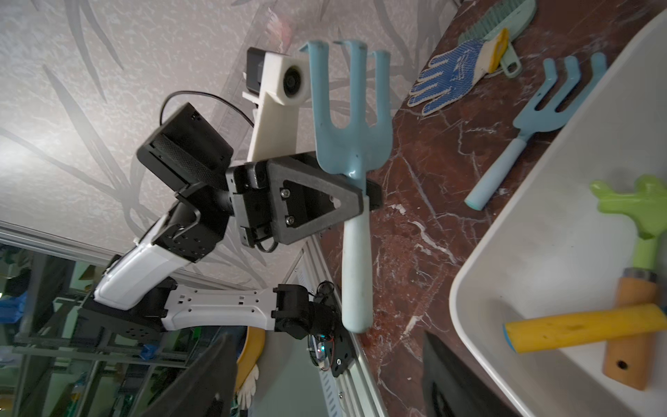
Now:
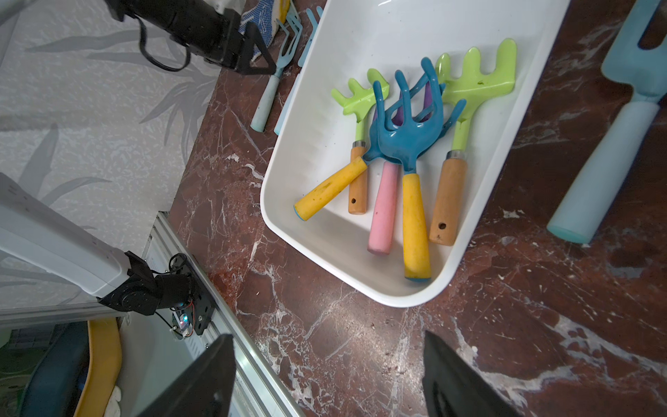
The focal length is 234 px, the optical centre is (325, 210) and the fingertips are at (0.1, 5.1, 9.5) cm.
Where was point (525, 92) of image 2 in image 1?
out of view
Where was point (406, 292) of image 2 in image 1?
out of view
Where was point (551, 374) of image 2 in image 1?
out of view
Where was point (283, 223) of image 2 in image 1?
[476, 333]
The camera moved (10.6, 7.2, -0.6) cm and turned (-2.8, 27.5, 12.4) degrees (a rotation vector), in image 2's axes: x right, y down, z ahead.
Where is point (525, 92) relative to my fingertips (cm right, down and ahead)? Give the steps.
In image 1: out of view, so can't triangulate
Depth by eye: about 16.5 cm
Right of the camera: about 14.1 cm
Down from the camera: about -7.8 cm
Offset = (right, down, depth) - fingertips = (14.1, -7.8, 16.5) - (0.1, 5.1, 9.5) = (14.0, -12.9, 7.0) cm
Between the fingers? no
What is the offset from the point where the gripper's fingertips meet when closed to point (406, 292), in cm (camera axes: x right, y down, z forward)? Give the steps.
In image 1: out of view, so can't triangulate
Depth by eye: about 20.4 cm
Right of the camera: about 7.0 cm
Down from the camera: about 6.6 cm
Offset = (right, down, depth) - fingertips = (7.0, 6.6, 20.4) - (0.1, 5.1, 9.5) = (6.9, 1.5, 10.9) cm
Between the fingers? no
